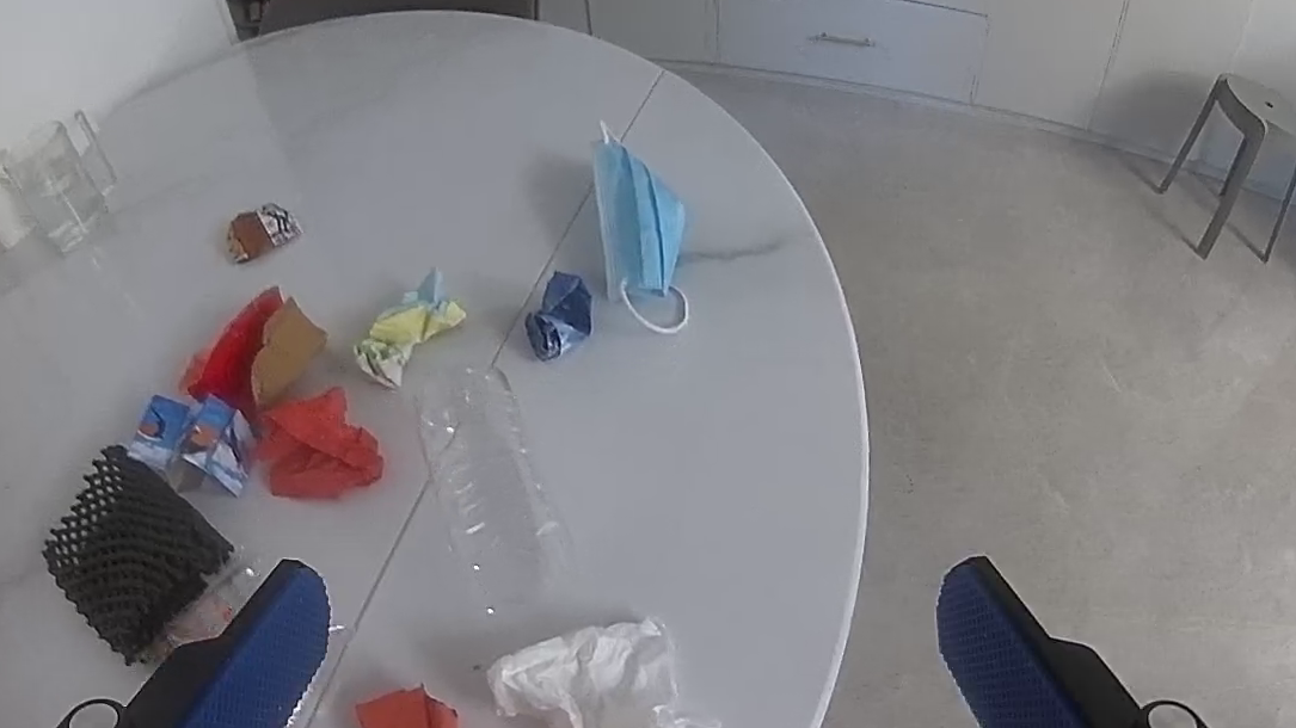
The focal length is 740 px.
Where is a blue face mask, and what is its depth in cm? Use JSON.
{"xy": [643, 217], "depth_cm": 49.9}
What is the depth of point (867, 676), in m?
1.00
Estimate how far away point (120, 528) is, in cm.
36.1
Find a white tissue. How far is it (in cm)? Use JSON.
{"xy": [603, 686], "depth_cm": 32.6}
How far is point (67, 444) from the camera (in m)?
0.45
